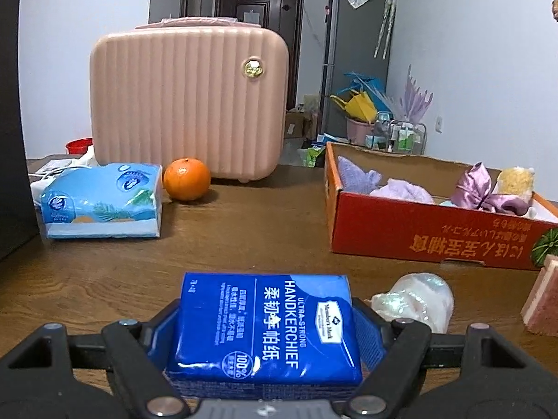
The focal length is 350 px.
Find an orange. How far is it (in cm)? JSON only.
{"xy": [186, 176], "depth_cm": 44.4}
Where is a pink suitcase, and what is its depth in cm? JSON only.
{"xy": [199, 88], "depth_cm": 46.5}
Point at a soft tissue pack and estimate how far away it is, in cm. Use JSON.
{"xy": [250, 335], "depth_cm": 12.3}
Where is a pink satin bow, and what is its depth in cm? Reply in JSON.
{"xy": [474, 193], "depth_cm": 39.1}
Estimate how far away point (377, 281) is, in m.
0.32
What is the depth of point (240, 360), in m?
0.11
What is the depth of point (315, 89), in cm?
459.5
